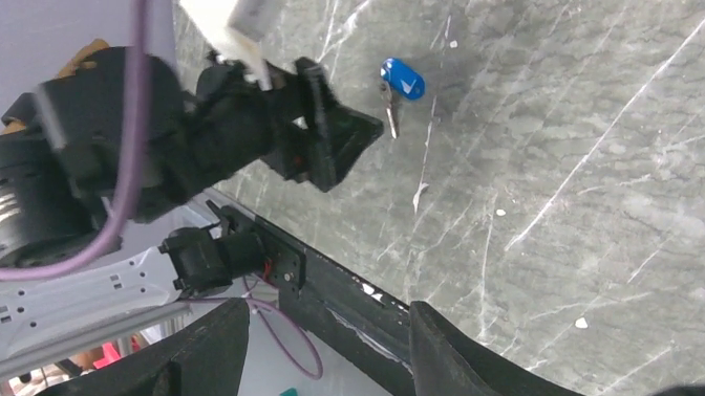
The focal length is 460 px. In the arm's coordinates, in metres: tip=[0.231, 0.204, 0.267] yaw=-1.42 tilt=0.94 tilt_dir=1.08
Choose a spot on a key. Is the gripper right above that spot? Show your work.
Key: at (386, 88)
Spot straight below the gripper: (615, 187)
Offset right in the image: about -0.210 m
Offset up in the image: about 0.061 m
Image right, in the arm's axes = (cos(yaw), sin(yaw)) = (cos(-1.42), sin(-1.42)) = (0.150, -0.989)
Image up, in the arm's axes = (-sin(yaw), cos(yaw)) = (0.989, 0.150)
Move = offset right * image right + offset up * image up = -0.210 * (0.150, -0.989) + 0.061 * (0.989, 0.150) = (0.029, 0.217) m
New position = tip + move = (0.231, 0.204) + (0.029, 0.217) = (0.260, 0.421) m
Length of the move = sqrt(0.029^2 + 0.217^2) = 0.219 m
Lined up (within 0.02 m)? 0.219 >= 0.02, so no
